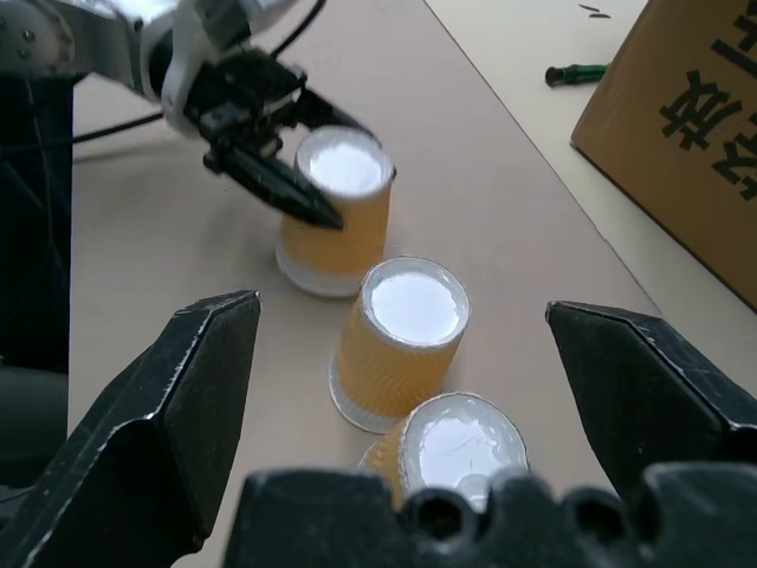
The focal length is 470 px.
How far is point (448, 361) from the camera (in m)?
0.235
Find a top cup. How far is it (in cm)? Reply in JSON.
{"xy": [340, 160], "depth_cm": 26.3}
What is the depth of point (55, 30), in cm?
25.2
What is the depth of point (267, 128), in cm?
28.5
